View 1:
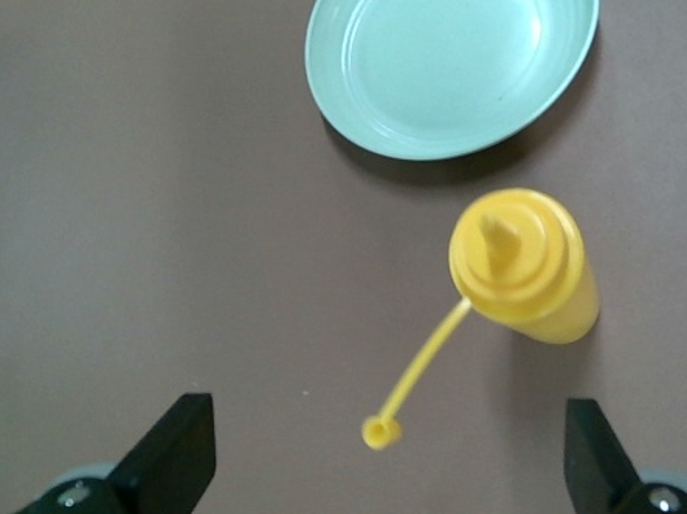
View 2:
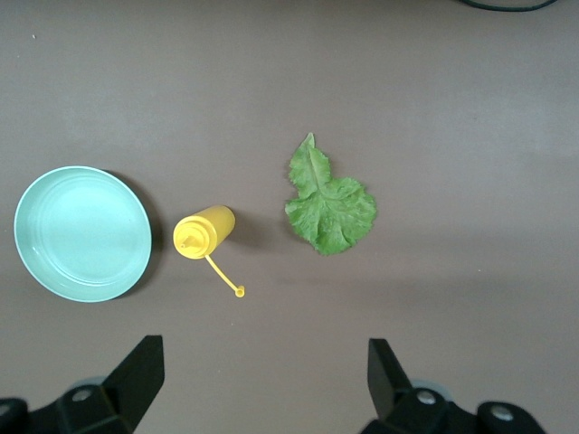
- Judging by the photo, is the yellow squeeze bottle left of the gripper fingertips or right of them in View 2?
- left
